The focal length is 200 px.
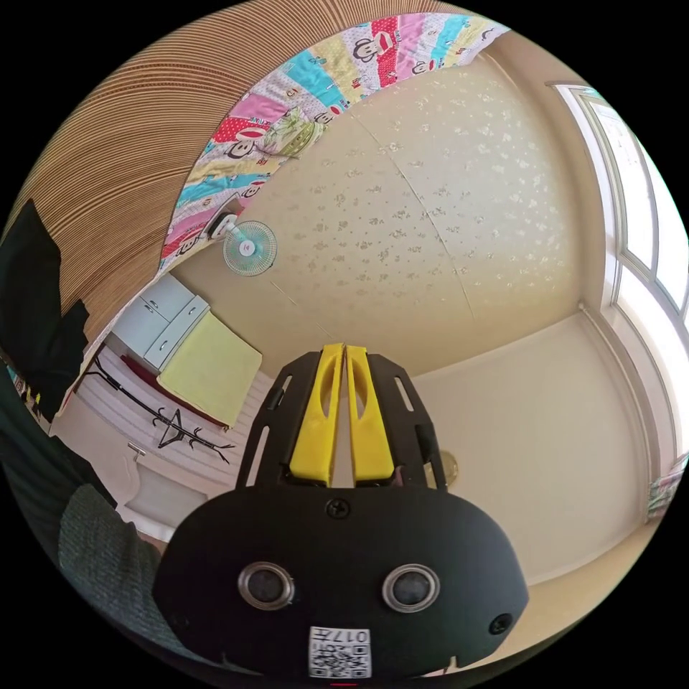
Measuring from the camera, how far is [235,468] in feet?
7.065
